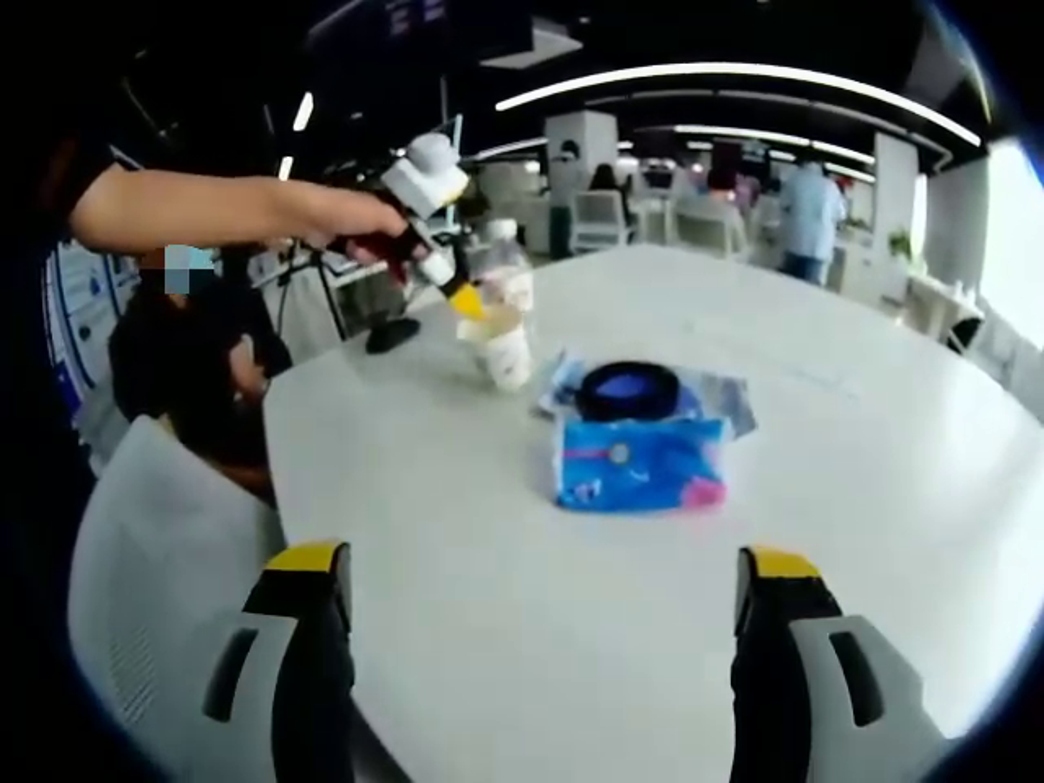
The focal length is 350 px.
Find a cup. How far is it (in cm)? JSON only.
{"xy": [498, 341], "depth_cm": 33.2}
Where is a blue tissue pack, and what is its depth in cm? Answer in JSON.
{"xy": [617, 465], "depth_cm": 26.5}
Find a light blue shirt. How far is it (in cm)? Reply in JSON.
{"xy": [813, 237], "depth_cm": 166.1}
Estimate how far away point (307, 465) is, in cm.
30.6
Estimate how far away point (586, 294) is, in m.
0.64
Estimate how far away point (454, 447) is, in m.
0.32
